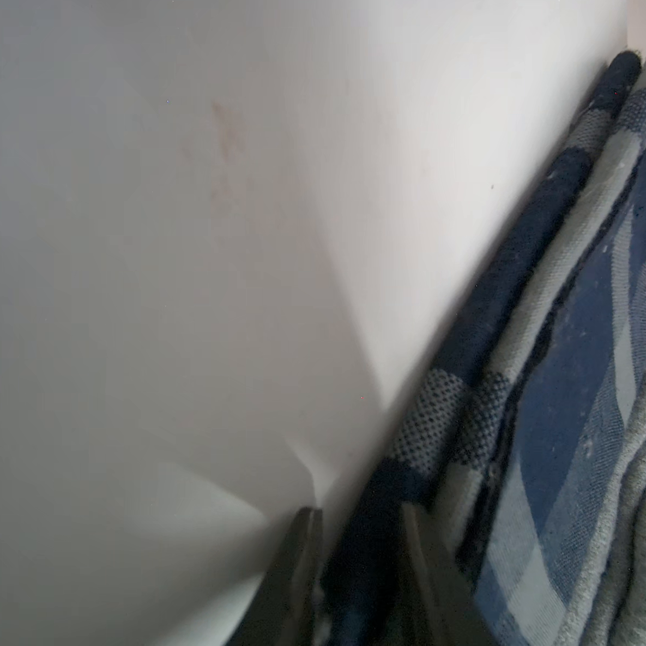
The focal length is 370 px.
L/R offset to the cloth at column 358, row 581 from the tips? In centimeters, please. Format: JSON Positive means right.
=> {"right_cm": -0.1}
How far into the scene is the cloth at column 358, row 581, counting from the camera? In centimeters, please. Format: JSON
=> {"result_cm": 9.0}
